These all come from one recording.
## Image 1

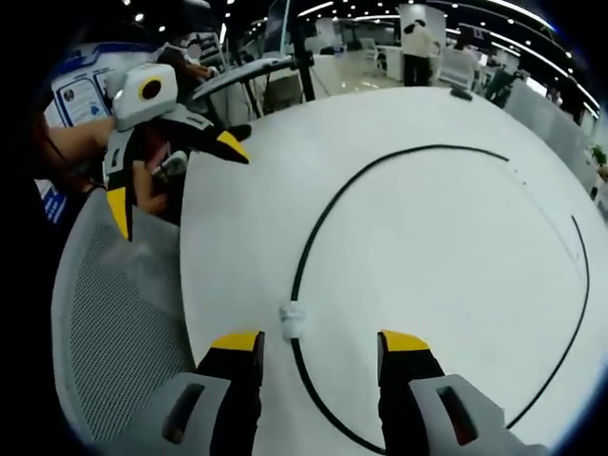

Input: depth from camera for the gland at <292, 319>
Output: approx. 17.3 cm
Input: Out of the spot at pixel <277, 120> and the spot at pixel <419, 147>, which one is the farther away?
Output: the spot at pixel <277, 120>
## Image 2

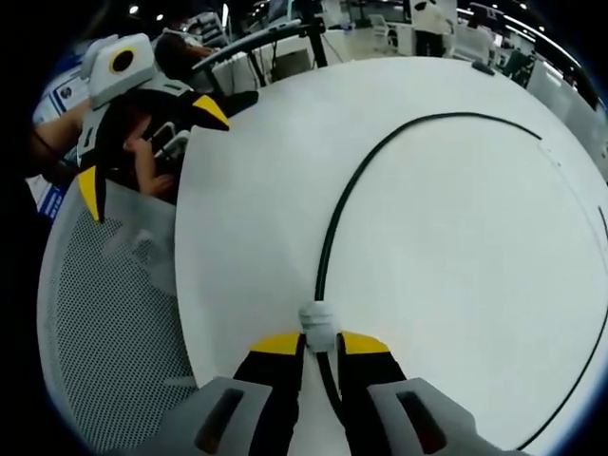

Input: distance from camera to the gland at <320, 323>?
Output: approx. 11.5 cm
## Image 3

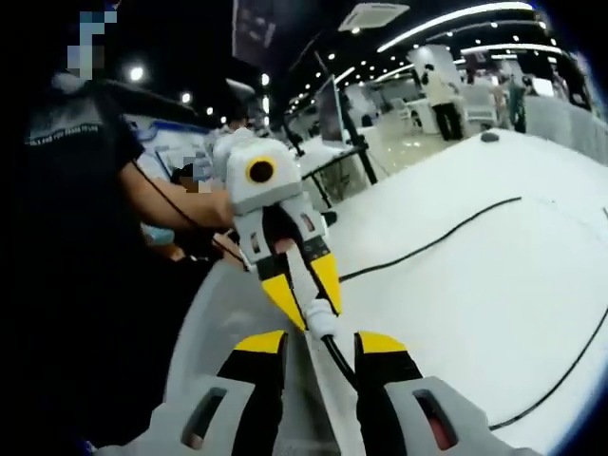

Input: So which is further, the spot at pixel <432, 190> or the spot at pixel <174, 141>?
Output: the spot at pixel <174, 141>
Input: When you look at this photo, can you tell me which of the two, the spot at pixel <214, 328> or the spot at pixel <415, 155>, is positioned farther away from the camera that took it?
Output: the spot at pixel <415, 155>
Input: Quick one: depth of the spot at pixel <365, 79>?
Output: approx. 408.3 cm
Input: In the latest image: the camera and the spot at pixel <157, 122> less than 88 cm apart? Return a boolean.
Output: false
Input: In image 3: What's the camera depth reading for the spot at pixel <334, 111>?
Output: approx. 54.4 cm
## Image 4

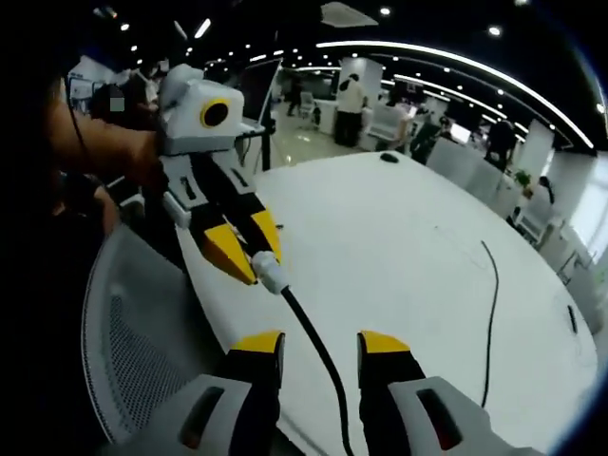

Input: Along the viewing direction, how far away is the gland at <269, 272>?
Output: approx. 13.6 cm
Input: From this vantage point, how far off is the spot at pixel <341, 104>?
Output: approx. 306.4 cm
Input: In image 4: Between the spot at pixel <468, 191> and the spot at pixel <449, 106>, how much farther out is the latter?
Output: approx. 148.7 cm
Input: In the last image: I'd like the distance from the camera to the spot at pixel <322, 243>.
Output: approx. 41.9 cm
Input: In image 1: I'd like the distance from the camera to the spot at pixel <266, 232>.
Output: approx. 23.8 cm
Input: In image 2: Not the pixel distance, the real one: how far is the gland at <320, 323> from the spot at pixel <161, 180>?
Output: approx. 65.1 cm
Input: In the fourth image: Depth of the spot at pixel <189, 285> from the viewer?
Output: approx. 30.9 cm
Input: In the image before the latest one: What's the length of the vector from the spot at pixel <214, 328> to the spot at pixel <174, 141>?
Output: approx. 303.6 cm
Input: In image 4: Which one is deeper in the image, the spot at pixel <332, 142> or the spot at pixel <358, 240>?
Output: the spot at pixel <332, 142>
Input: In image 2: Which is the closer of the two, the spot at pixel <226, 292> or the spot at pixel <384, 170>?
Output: the spot at pixel <226, 292>
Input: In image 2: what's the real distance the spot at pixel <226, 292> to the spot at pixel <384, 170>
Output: approx. 18.3 cm
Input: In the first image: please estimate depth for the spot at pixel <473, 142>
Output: approx. 29.9 cm
